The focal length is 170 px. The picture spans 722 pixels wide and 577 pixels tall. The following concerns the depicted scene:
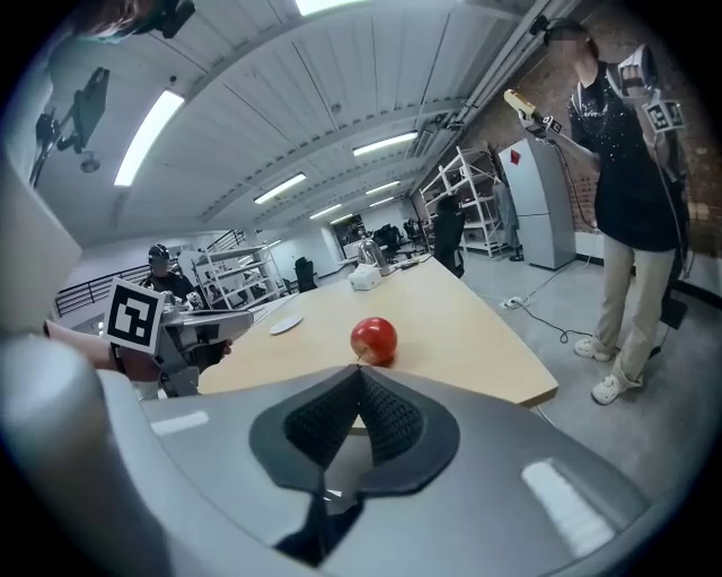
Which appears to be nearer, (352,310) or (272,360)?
(272,360)

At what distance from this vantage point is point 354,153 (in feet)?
8.546

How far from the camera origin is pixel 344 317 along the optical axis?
55.0cm

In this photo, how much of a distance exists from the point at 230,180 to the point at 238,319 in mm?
3594

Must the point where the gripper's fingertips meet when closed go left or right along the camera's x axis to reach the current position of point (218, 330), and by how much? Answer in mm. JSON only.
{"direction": "left", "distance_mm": 169}

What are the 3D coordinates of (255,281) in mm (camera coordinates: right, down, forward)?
(-2539, -12, 3679)

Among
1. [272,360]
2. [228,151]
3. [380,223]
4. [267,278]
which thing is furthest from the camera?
[380,223]

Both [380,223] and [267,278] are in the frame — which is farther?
[380,223]

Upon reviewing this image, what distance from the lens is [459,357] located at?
0.225 meters

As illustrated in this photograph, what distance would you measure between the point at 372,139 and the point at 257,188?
253.9 centimetres

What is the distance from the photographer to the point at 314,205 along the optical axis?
4.923m

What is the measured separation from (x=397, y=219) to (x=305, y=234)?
9.639 feet

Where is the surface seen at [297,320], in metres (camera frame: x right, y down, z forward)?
(-0.261, 0.157, 0.653)

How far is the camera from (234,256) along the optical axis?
3.564 metres

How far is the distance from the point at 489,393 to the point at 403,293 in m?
0.423

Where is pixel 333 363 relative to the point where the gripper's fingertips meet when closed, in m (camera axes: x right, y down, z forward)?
(-0.053, 0.116, 0.224)

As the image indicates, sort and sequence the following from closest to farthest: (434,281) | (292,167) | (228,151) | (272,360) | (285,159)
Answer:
(272,360), (434,281), (228,151), (285,159), (292,167)

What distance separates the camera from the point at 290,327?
611 mm

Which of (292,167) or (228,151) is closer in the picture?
(228,151)

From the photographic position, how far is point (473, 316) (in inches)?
11.88

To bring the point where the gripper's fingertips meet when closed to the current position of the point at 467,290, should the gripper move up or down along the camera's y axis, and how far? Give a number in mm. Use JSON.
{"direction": "up", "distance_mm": 31}

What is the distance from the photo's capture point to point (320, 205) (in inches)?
195.15

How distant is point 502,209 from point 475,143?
1.652 meters

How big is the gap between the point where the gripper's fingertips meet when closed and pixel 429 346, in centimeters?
22.1

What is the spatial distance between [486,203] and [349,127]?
2717 millimetres

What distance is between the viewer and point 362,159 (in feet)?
11.989

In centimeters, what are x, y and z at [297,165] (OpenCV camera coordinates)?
(-127.6, -229.5, 285.4)
